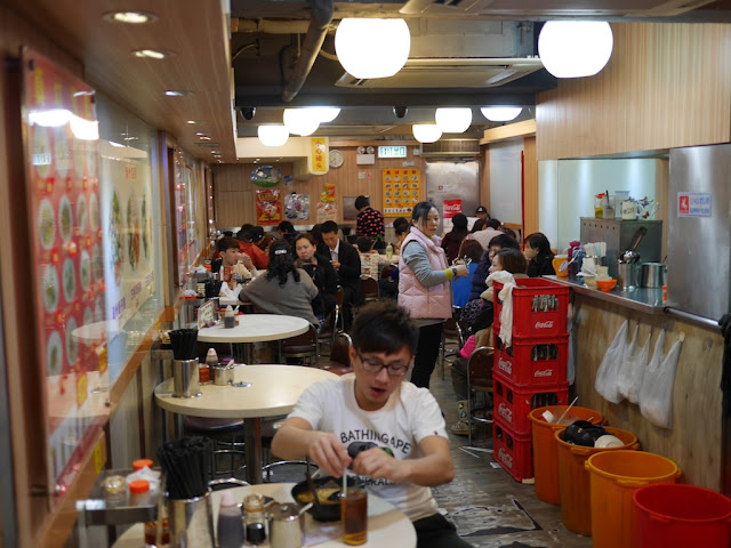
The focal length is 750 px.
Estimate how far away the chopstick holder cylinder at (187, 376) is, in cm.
382.6
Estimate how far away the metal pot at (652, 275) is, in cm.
493.0
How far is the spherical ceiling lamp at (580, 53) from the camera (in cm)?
389.6
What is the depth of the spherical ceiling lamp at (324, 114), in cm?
738.1
